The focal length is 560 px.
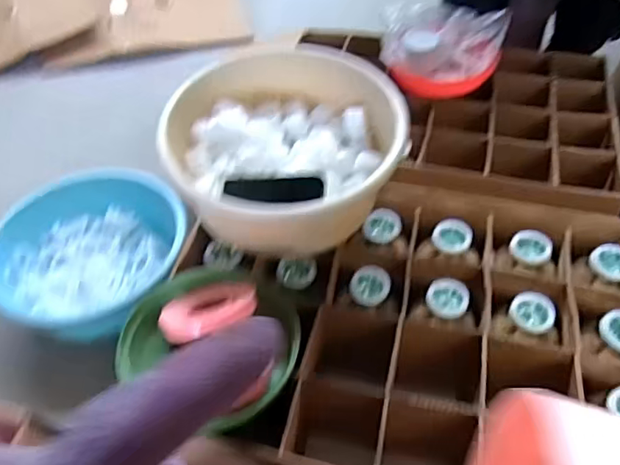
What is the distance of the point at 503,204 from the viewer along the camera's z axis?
0.888 metres

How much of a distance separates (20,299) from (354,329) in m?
0.573

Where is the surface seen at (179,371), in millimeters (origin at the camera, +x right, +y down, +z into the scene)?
(-30, 33, 129)

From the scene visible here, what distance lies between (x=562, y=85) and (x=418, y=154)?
356mm

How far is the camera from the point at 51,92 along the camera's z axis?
1.558 meters

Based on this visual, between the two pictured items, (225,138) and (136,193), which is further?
(136,193)

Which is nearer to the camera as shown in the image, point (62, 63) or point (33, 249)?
point (33, 249)

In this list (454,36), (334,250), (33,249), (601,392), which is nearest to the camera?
(601,392)

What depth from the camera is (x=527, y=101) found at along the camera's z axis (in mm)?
1150

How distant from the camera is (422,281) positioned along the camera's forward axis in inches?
32.76

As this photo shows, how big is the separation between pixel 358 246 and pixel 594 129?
509mm

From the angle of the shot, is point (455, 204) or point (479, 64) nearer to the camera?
point (455, 204)

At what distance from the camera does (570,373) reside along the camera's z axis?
0.722 m

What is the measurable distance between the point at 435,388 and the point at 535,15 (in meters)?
0.970

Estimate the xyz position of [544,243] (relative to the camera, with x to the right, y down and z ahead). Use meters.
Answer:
(0.343, 0.016, 0.836)

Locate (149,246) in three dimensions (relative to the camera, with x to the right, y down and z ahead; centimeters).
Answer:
(-31.1, 2.6, 106.6)

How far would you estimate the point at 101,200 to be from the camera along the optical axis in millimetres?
1096

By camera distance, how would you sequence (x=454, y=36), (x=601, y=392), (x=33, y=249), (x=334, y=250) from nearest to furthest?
1. (x=601, y=392)
2. (x=334, y=250)
3. (x=33, y=249)
4. (x=454, y=36)

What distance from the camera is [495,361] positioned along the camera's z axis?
2.429 feet

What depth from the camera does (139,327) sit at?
2.399 ft

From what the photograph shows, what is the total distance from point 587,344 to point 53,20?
1.730m

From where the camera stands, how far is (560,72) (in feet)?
3.750

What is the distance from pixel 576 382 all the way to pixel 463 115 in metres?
0.605
